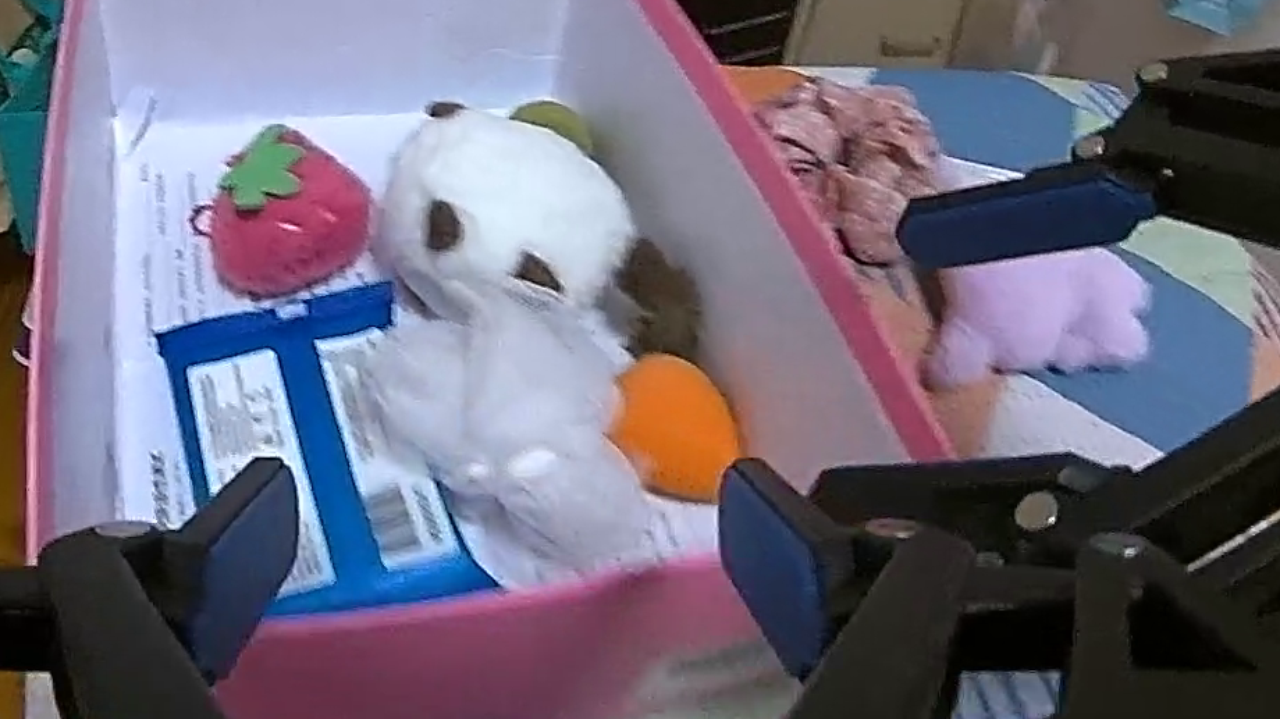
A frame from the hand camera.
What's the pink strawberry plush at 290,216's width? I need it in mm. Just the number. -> 54
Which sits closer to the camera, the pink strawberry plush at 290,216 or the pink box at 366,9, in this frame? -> pink strawberry plush
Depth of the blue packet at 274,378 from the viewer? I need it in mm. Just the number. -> 330
